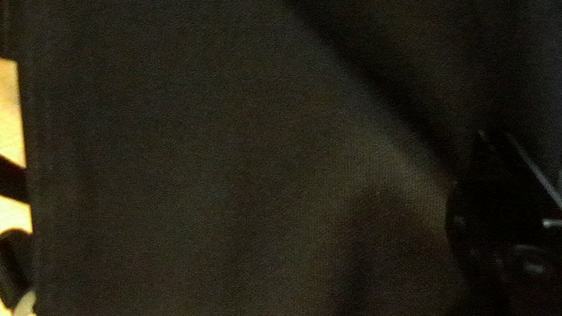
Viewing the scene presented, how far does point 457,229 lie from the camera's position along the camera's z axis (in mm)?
148

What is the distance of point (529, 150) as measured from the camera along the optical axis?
151 millimetres

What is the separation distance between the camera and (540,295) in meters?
0.111

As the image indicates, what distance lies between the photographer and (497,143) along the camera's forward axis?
14.9cm

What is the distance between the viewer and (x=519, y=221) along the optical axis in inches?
5.17

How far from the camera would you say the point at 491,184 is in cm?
14.5

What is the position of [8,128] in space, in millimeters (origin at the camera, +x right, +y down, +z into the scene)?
(-133, -14, 327)

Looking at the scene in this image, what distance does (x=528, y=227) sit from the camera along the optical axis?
0.128 meters

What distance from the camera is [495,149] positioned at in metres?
0.147

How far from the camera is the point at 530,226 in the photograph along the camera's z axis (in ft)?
0.418
